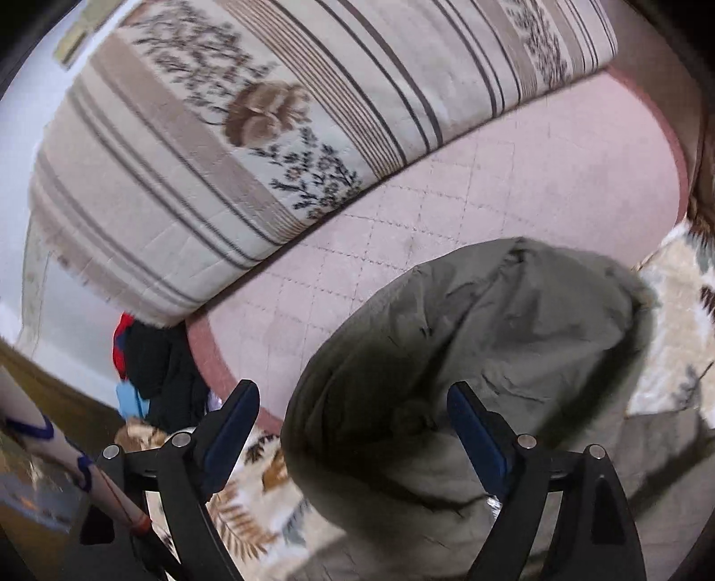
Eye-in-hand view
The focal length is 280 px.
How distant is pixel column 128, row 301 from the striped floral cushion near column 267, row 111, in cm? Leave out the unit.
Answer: 23.4
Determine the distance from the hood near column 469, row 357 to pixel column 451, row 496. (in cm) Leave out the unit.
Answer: 11.9
